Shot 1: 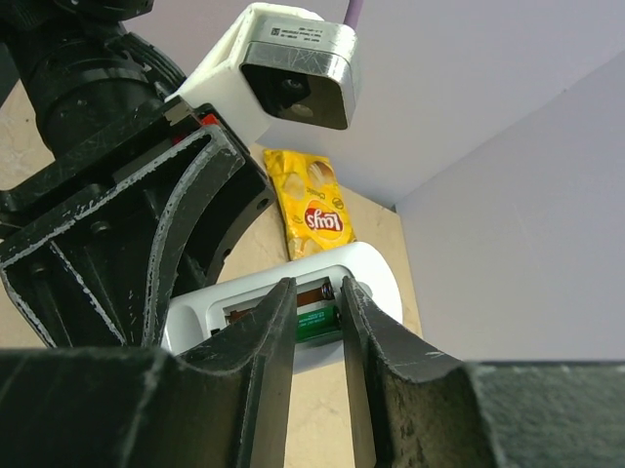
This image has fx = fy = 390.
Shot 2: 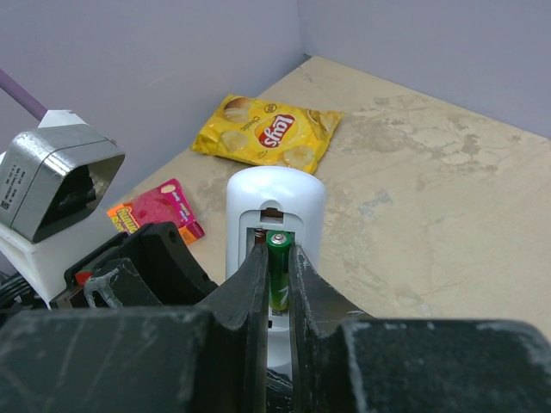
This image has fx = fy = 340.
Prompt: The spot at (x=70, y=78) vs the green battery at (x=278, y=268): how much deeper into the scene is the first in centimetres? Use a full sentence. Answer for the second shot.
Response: Compared with the green battery at (x=278, y=268), the spot at (x=70, y=78) is farther from the lens by 33.4cm.

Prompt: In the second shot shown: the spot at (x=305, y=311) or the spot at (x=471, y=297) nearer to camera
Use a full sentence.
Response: The nearer to the camera, of the spot at (x=305, y=311) and the spot at (x=471, y=297), is the spot at (x=305, y=311).

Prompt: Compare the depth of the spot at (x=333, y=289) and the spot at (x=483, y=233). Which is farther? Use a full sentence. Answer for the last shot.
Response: When the spot at (x=333, y=289) and the spot at (x=483, y=233) are compared by camera distance, the farther is the spot at (x=483, y=233).

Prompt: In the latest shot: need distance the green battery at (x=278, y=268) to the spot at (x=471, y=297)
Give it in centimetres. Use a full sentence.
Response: Going straight from the green battery at (x=278, y=268) to the spot at (x=471, y=297) covers 35.1cm.

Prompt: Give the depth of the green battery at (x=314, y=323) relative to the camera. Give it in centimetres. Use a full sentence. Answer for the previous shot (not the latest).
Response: In camera coordinates, the green battery at (x=314, y=323) has a depth of 14.2cm.

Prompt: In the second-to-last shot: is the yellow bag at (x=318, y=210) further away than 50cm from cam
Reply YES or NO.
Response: YES

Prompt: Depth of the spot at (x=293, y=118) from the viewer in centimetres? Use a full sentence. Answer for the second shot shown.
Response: Relative to the camera, the spot at (x=293, y=118) sits at a depth of 60.1cm.

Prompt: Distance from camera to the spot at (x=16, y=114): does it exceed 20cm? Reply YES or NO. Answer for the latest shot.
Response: YES

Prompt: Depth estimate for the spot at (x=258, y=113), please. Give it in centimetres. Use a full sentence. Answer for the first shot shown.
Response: The z-distance from the camera to the spot at (x=258, y=113) is 17.4cm.

